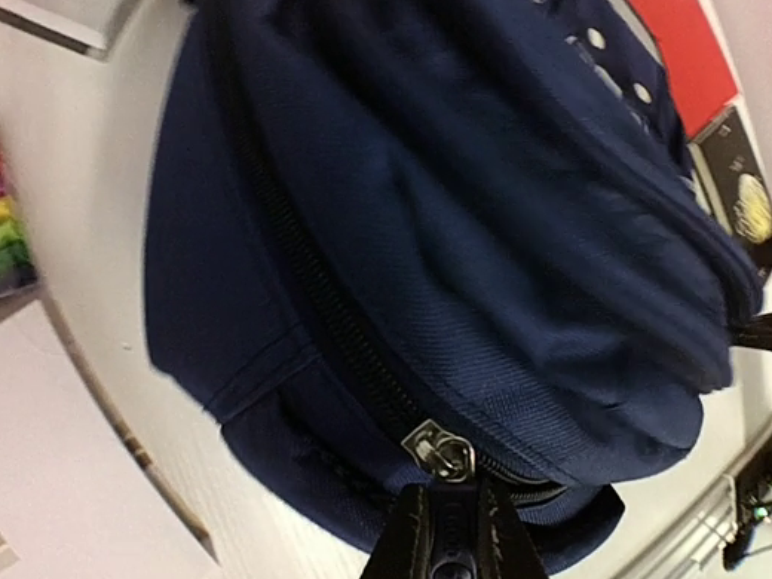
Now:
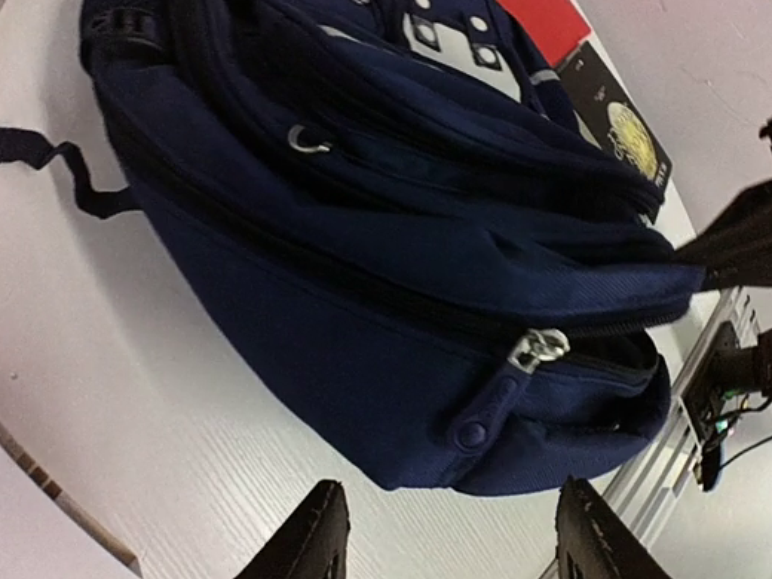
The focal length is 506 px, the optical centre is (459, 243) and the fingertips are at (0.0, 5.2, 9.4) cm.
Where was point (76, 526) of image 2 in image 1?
[159, 497]
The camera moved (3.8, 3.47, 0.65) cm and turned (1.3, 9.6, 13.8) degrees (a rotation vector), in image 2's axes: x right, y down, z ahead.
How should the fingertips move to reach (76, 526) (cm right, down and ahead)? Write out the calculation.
Match in image 1: (159, 497)
Lens distortion: too large to triangulate
Estimated depth ≈ 15.5 cm
Right of the camera ≈ -17.0 cm
Down from the camera ≈ 12.6 cm
From the fingertips = (right, down, depth) − fingertips = (-17.0, 12.6, 15.5) − (0.0, 5.2, 9.4) = (-17.0, 7.4, 6.1) cm
Between the fingers? no
